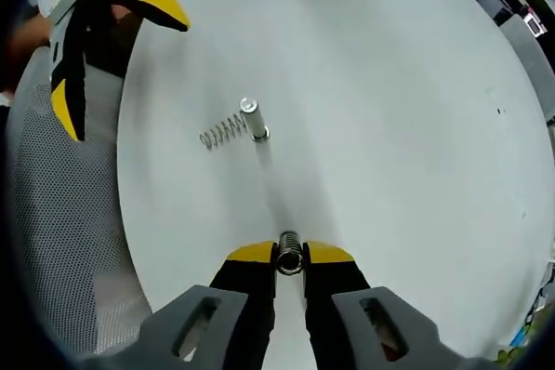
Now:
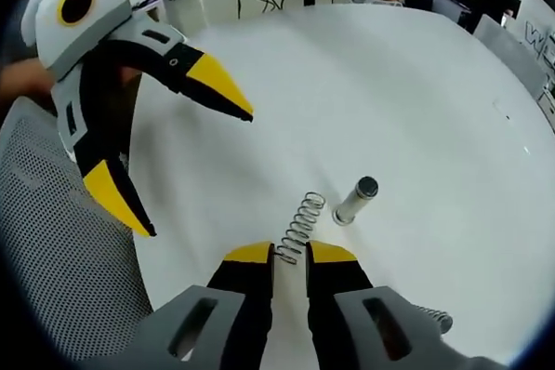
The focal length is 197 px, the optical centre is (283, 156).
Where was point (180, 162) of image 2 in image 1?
[160, 91]
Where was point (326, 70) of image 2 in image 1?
[302, 19]
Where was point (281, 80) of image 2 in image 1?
[255, 25]
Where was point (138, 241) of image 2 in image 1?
[123, 153]
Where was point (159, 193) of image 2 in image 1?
[142, 116]
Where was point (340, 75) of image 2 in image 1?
[314, 25]
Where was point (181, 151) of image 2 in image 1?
[163, 83]
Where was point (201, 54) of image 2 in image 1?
moved
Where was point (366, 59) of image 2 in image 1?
[351, 13]
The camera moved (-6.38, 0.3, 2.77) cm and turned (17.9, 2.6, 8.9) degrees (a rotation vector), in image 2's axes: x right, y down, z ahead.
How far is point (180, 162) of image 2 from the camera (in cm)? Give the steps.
In image 1: (160, 91)
Lens distortion: too large to triangulate
Depth ≈ 17.3 cm
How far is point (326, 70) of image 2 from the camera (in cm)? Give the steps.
In image 1: (302, 19)
Lens distortion: too large to triangulate
Depth ≈ 23.2 cm
